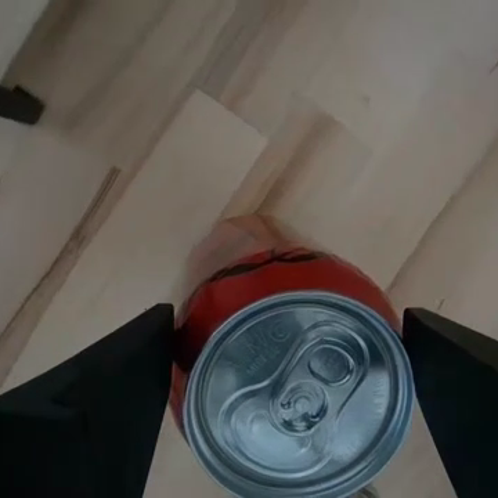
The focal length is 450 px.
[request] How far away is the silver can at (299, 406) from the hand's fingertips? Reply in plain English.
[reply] The silver can at (299, 406) sits 18 mm from the gripper's fingertips.
